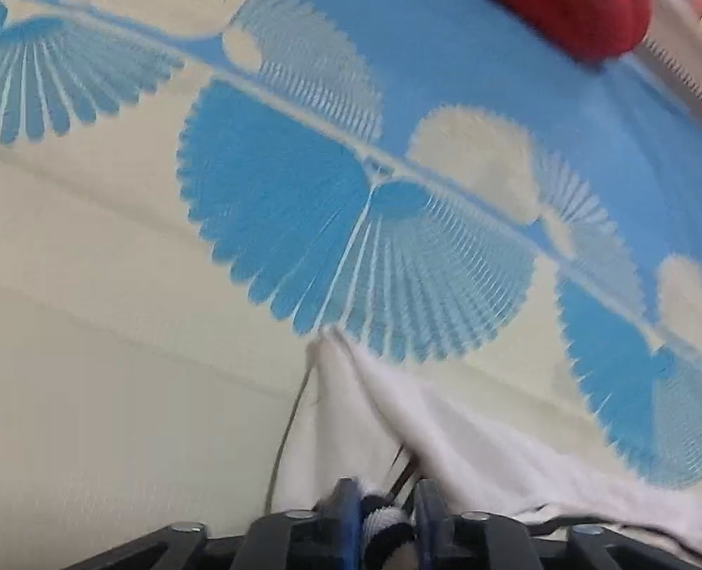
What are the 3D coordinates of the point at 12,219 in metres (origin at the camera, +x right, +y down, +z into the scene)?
(-0.179, -0.041, 0.235)

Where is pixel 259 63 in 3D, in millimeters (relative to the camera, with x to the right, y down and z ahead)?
(-71, -170, 371)

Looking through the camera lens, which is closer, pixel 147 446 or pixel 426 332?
pixel 147 446

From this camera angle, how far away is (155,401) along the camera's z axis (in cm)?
22.7

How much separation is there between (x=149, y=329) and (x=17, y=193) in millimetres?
113

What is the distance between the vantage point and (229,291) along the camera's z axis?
0.890 ft

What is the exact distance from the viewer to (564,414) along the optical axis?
13.33 inches

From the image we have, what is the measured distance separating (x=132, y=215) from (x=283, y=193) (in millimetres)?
95

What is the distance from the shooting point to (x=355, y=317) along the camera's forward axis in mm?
299

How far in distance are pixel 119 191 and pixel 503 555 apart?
0.266m

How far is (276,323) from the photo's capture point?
274 mm

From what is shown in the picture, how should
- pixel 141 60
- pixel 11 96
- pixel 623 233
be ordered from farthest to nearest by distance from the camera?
pixel 623 233
pixel 141 60
pixel 11 96

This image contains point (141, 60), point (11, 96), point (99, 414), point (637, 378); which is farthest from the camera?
point (637, 378)

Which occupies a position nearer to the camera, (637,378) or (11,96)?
(11,96)

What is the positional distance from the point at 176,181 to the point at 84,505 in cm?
18.2

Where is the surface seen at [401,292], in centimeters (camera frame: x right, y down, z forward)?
(3.1, 0.4, 32.4)

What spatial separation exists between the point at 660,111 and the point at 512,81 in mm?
451

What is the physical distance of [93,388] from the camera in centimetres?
21.7

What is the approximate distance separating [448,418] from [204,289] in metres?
0.143

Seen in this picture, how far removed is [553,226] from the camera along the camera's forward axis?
0.444m

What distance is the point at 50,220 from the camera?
0.245 m

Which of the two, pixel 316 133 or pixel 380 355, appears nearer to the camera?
pixel 380 355

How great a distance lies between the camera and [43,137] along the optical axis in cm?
26.4
